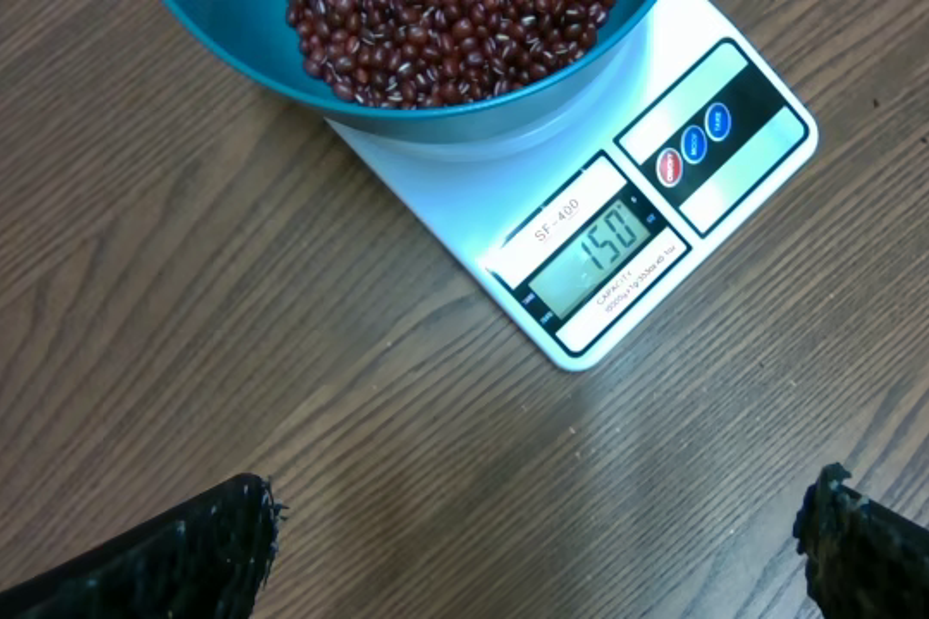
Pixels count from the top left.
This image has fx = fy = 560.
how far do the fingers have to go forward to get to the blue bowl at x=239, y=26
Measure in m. Approximately 0.13m
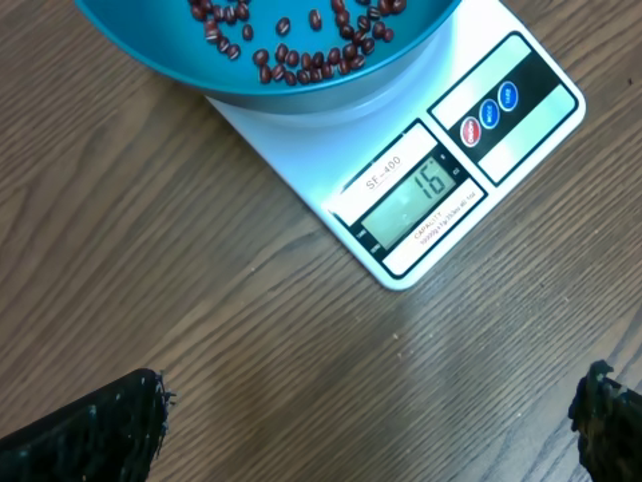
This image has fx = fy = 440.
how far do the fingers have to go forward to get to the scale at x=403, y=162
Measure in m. Approximately 0.15m
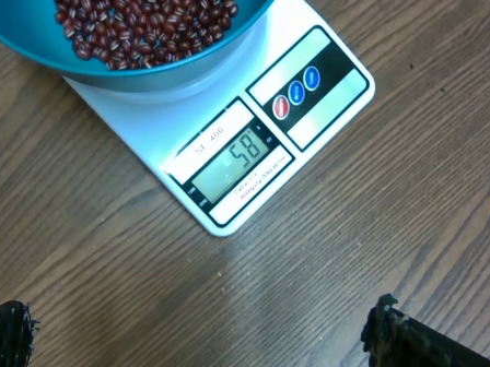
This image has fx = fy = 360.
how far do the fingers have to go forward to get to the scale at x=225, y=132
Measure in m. Approximately 0.15m
